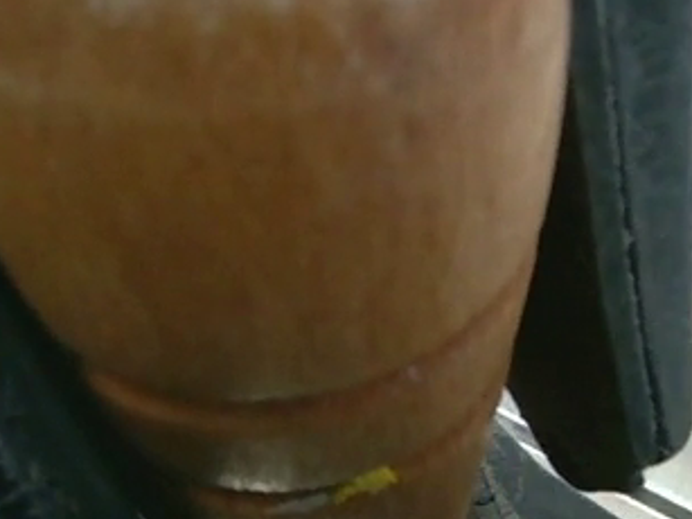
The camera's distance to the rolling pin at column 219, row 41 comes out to 3.8 centimetres.
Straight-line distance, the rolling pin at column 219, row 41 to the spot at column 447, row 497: 4.1 centimetres.
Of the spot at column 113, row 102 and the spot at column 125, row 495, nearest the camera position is the spot at column 113, row 102.
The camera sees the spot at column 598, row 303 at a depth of 6.0 centimetres.
